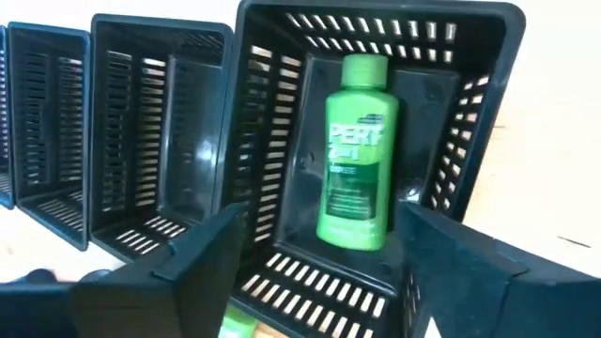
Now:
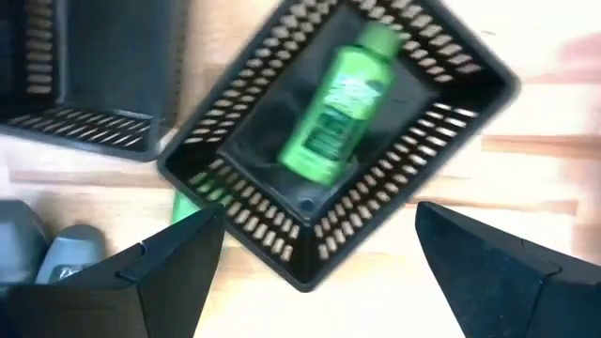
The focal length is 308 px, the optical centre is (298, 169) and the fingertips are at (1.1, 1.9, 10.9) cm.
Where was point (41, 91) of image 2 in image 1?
[147, 202]
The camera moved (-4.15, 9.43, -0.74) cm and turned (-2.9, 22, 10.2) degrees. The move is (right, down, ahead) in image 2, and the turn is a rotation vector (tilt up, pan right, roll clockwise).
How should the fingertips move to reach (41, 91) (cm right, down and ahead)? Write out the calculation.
Same point in image 1: (147, 202)
Lens distortion: small
With the camera's turn undone = (147, 202) rotated by (2.9, -22, -10.2) degrees = (-31, 242)
Shift in y = 242 - 91 = 151 px
Pixels from centre = 242 - 169 = 73 px
Depth = (focal length · move down - pixels from centre · move ahead) / shift = (308 · 9.43 - 73 · (-0.74)) / 151 = (2904.44 - (-54.02)) / 151 = 2958.46 / 151 = 19.6 cm
Right of the camera ≈ -16.7 cm
Down from the camera ≈ -5.0 cm
From the fingertips = (right, down, depth) - fingertips = (-16.7, -5.0, 19.6) - (1.1, 1.9, 10.9) = (-17.8, -6.9, 8.7) cm
Would closing now pinch that exact spot? no
